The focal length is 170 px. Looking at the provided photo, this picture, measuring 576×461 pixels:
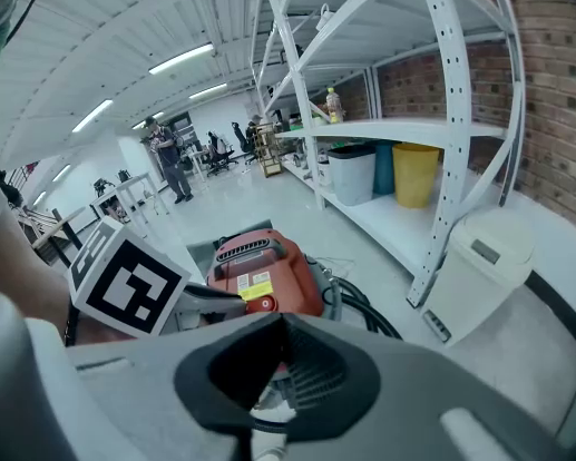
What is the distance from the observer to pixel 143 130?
4228 mm

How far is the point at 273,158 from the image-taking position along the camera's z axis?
2.839 meters

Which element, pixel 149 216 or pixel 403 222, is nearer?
pixel 403 222

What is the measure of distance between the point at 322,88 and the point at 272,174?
55.75 inches

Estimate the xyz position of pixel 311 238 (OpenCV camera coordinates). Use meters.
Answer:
(0.147, 0.052, 1.044)

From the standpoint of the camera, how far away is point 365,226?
0.750m

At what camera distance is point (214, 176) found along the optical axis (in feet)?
13.385

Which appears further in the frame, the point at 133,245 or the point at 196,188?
the point at 196,188

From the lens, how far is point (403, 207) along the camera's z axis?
75.5 centimetres

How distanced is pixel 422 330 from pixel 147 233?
113.90 inches

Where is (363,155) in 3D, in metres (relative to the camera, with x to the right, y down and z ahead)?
(0.357, -0.353, 0.716)

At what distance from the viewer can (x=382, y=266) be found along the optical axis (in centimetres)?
73.5

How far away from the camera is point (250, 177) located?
286.1 centimetres

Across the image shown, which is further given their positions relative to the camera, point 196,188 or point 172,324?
point 196,188

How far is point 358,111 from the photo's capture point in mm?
1300

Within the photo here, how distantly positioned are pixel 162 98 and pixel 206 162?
102.48 inches

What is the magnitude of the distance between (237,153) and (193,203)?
387.2cm

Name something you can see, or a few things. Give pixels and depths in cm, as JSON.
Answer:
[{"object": "vacuum", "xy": [259, 270], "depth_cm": 30.0}]
